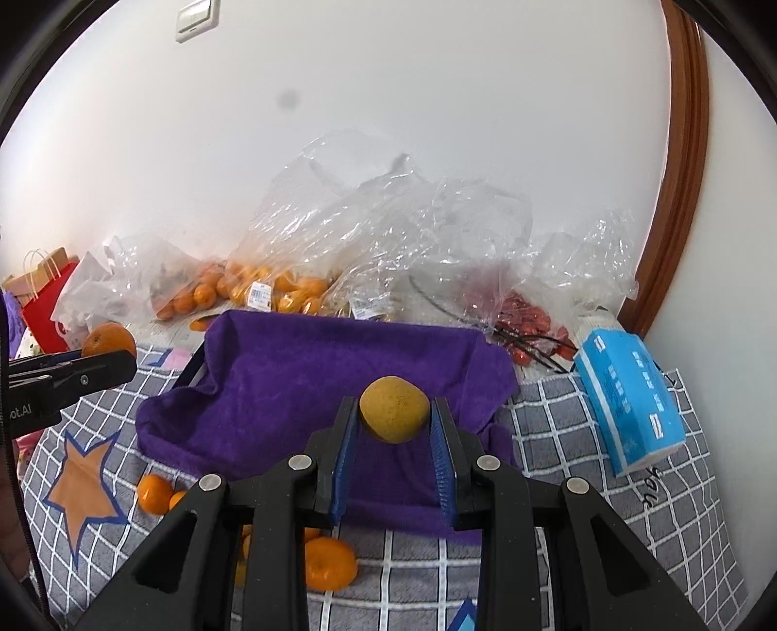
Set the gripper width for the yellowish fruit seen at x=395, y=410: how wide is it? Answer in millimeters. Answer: 26
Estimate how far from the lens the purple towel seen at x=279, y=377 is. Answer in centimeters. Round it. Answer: 31
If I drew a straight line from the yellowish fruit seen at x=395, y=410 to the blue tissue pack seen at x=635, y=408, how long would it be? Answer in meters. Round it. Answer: 0.25
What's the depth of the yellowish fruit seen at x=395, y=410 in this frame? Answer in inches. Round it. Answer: 4
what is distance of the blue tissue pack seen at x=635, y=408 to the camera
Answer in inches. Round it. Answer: 8
